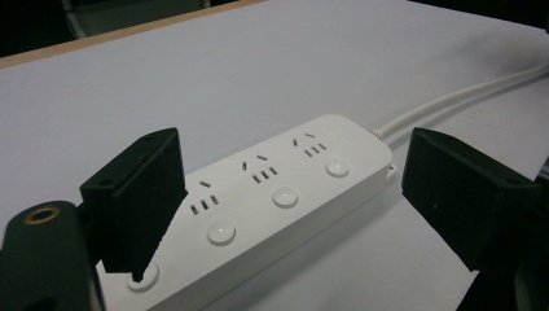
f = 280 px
Question: pixel (56, 109) vs the strip located at (271, 195), which is further away
Answer: Farther: pixel (56, 109)

Question: Which is closest to the camera between pixel (356, 297) and pixel (117, 14)?
Answer: Pixel (356, 297) is nearer the lens.

Question: what's the real distance pixel (56, 109) to the strip located at (271, 195)
(Unit: centimeters)
Answer: About 27.4 centimetres, straight-line.

Question: distance pixel (356, 297) and pixel (78, 211)
(Unit: centimeters)
Answer: About 14.4 centimetres apart.

